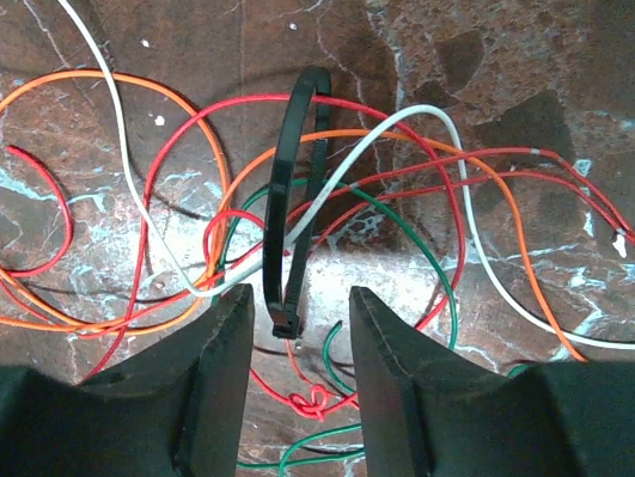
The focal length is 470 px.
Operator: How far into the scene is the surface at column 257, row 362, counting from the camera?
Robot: 19.1 cm
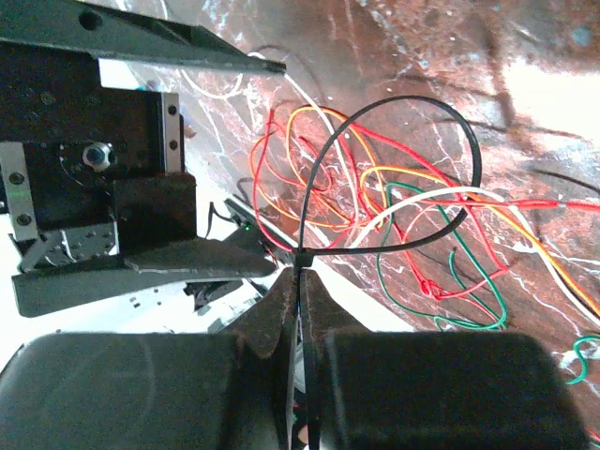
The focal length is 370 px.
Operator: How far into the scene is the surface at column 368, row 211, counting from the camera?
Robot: 25.8 cm
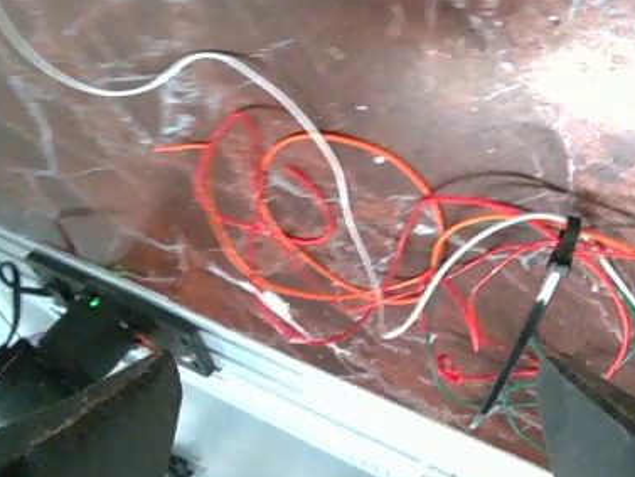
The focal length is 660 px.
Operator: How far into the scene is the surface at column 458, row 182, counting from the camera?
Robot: 25.9 cm
